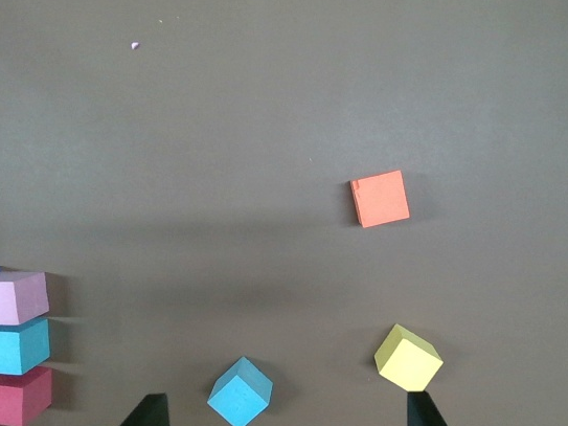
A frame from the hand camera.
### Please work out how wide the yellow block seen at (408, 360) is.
My estimate is 8.1 cm.

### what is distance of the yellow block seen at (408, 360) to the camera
Approximately 52.9 cm.

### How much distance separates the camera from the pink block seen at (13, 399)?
I'd estimate 54.7 cm.

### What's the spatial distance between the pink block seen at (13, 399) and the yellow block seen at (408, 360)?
The distance is about 53.8 cm.

